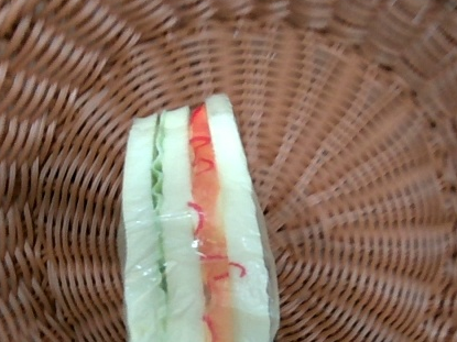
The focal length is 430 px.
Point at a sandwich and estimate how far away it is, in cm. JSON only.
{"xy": [195, 300], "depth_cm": 14.0}
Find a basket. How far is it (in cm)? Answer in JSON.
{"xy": [410, 223], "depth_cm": 21.7}
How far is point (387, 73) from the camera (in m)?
0.20
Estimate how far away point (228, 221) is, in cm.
14.9
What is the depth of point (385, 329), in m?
0.23
